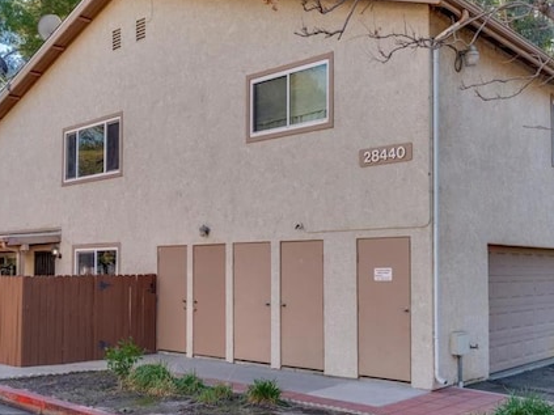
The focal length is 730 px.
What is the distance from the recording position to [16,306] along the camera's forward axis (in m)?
13.4

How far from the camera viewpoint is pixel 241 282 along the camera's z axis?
13.1 metres

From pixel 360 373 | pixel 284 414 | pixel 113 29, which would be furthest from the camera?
pixel 113 29

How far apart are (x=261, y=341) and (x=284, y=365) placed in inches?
27.3

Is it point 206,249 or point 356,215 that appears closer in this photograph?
point 356,215

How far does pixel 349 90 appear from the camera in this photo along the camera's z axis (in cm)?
1140

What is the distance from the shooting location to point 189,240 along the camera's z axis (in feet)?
46.7

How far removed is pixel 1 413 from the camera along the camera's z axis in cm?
1009

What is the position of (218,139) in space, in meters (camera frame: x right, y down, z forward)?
(-1.10, -1.28, 13.79)

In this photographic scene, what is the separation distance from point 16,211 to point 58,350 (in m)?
7.03

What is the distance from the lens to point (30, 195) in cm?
1908

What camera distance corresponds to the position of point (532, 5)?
742 cm

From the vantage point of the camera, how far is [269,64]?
42.1 ft

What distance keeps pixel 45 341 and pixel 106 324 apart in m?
1.21

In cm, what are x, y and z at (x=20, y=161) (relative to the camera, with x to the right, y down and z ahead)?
(-674, -121, 1969)

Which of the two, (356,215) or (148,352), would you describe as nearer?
(356,215)

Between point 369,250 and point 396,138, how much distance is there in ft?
5.71

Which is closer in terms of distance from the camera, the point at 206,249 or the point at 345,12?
the point at 345,12

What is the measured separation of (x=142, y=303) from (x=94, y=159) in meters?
4.09

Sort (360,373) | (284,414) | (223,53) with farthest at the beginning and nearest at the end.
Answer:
(223,53), (360,373), (284,414)

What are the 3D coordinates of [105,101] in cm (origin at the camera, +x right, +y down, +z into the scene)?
(-387, -240, 1678)

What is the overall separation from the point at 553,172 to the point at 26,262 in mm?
13249

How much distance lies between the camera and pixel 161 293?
48.7ft
